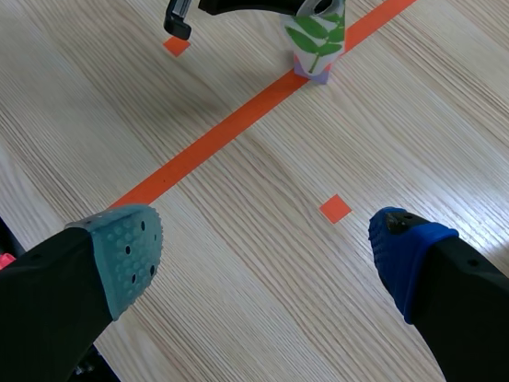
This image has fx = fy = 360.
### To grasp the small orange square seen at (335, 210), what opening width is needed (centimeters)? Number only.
2.1

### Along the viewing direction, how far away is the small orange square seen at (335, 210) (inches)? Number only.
12.1

